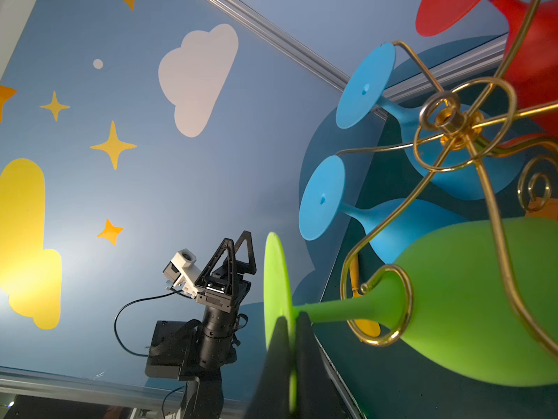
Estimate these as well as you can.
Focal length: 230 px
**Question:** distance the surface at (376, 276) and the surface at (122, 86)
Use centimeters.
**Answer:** approx. 74 cm

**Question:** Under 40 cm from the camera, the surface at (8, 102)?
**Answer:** no

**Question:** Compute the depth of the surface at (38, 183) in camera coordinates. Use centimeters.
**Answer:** approx. 60 cm

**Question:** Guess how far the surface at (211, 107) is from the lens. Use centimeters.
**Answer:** approx. 67 cm

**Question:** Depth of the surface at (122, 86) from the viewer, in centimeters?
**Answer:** approx. 61 cm

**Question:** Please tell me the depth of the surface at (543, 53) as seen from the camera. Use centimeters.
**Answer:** approx. 16 cm

